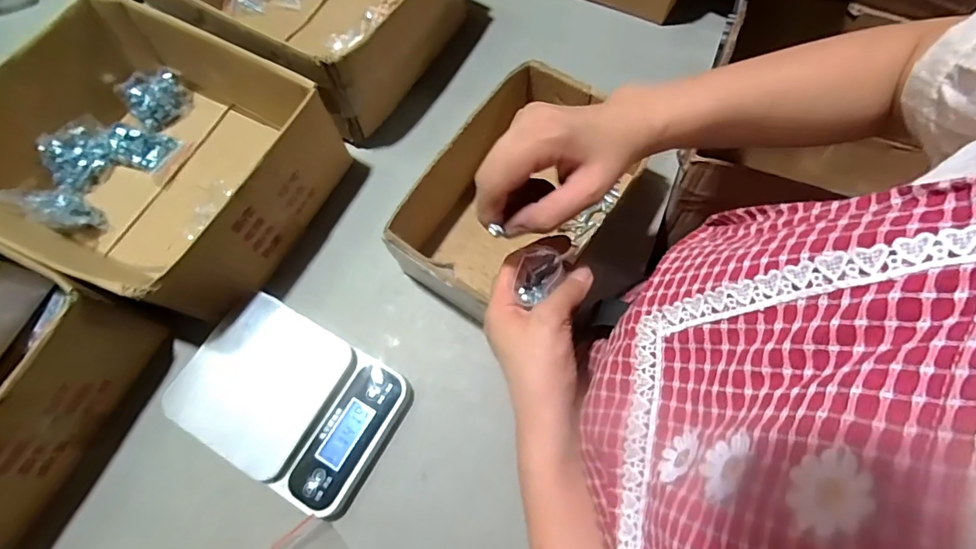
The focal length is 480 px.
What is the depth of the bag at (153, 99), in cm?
58.9
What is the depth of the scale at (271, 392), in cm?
46.0
